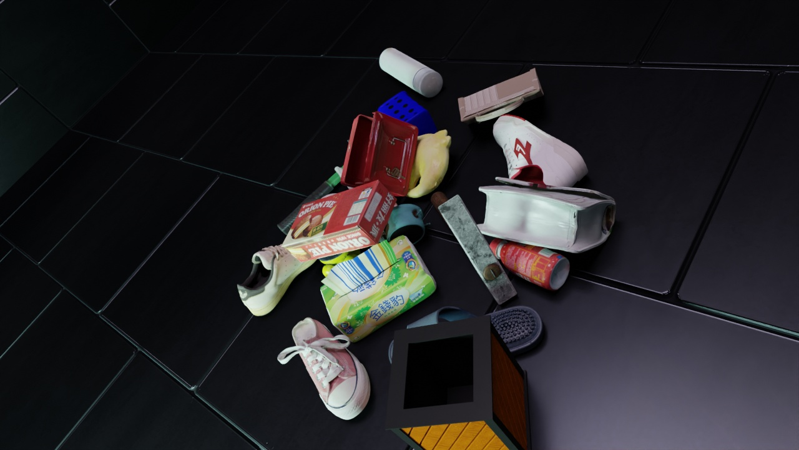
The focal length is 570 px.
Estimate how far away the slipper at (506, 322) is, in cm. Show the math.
Edges: (391, 342), (542, 332)
Physical size across the view ≈ 24.2 cm
Size in pixels = √((542 - 391)² + (342 - 332)²) = 151 px
Distance = focal length × physical size / size in pixels = 570 × 24.2 / 151 = 91.4 cm
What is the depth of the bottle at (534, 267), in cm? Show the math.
Edges: (489, 245), (567, 276)
Physical size across the view ≈ 14.1 cm
Size in pixels = √((567 - 489)² + (276 - 245)²) = 84 px
Distance = focal length × physical size / size in pixels = 570 × 14.1 / 84 = 95.7 cm
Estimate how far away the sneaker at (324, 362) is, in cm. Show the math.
Edges: (292, 328), (367, 403)
Physical size across the view ≈ 18.5 cm
Size in pixels = √((367 - 292)² + (403 - 328)²) = 106 px
Distance = focal length × physical size / size in pixels = 570 × 18.5 / 106 = 99.5 cm
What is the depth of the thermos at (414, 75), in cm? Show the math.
Edges: (379, 55), (441, 89)
Physical size across the view ≈ 18.1 cm
Size in pixels = √((441 - 379)² + (89 - 55)²) = 71 px
Distance = focal length × physical size / size in pixels = 570 × 18.1 / 71 = 145.3 cm
